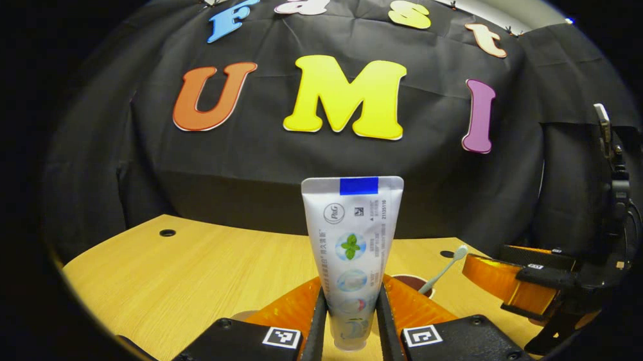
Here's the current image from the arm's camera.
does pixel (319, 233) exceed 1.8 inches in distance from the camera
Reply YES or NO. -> YES
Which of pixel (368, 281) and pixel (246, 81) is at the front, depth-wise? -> pixel (368, 281)
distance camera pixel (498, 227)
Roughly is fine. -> 23 inches
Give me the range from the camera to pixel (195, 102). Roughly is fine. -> 21 inches
